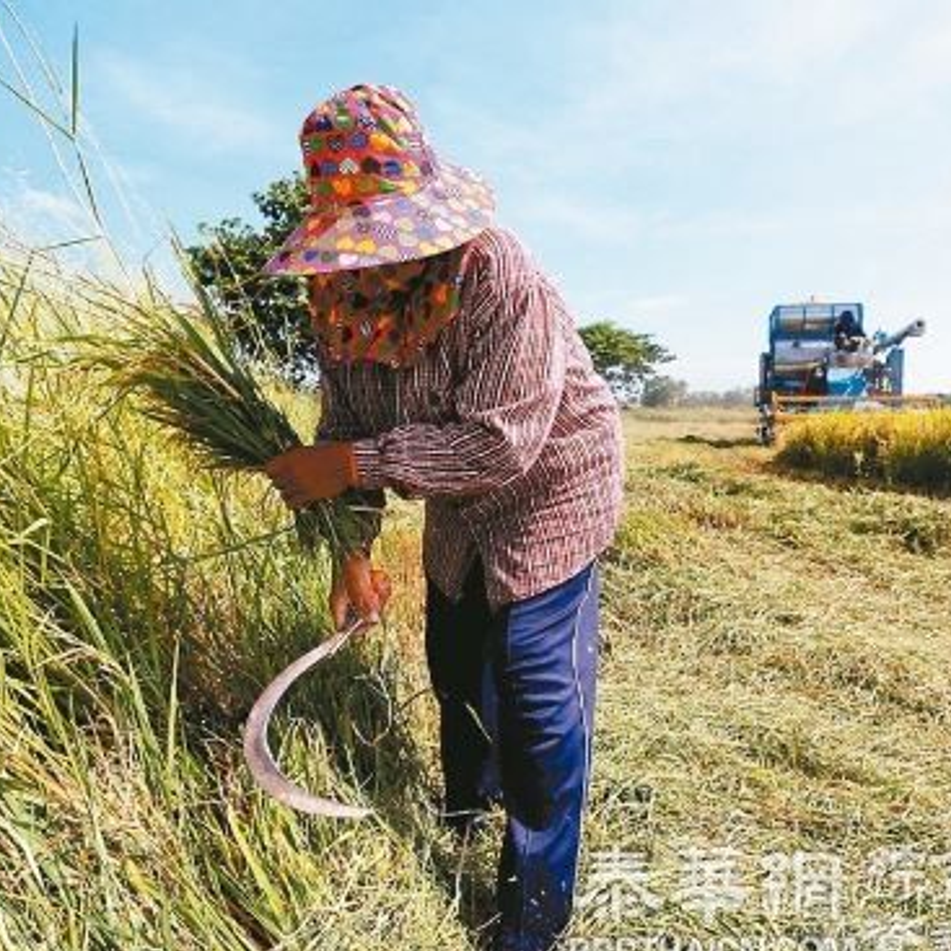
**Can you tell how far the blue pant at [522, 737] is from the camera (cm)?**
193.4 centimeters

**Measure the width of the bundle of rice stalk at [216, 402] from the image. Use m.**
0.169 meters

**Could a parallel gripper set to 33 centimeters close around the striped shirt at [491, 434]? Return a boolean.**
false

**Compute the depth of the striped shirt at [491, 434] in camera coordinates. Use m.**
1.758 meters

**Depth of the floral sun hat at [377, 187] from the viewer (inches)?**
69.0 inches

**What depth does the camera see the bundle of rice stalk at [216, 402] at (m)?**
1.986 meters

